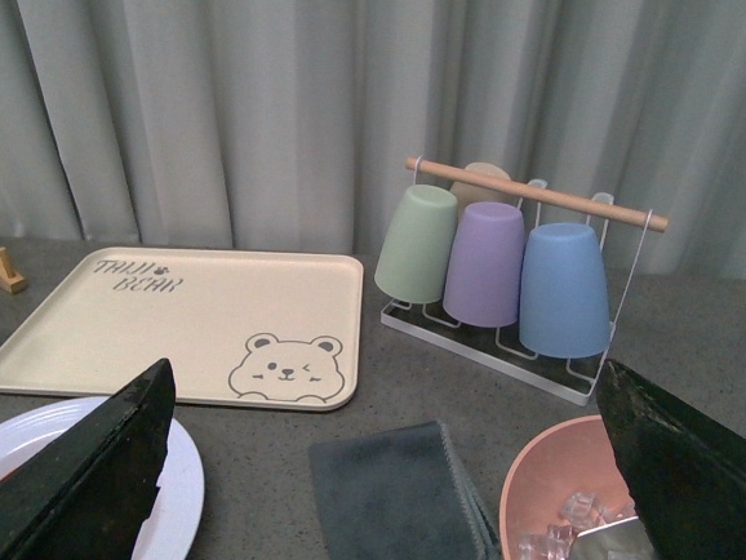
In the camera on the hand, the pink bowl located at column 553, row 484 is how much up or down from the gripper center line?
24.0 cm down

does the gripper need to shift right to line up with the grey cloth located at column 391, row 489
yes

Which way to the pink bowl located at column 553, row 484 from the tool tip, left or right?
right

wrist camera: gripper needs up or down to point at the grey cloth located at column 391, row 489?
down

Still short of the grey cloth located at column 391, row 489 after the jaws advance 8 cm straight ahead?
yes

How much does the wrist need to advance for the fingertips to be even with the pink bowl located at column 553, row 484?
roughly 14.9 cm

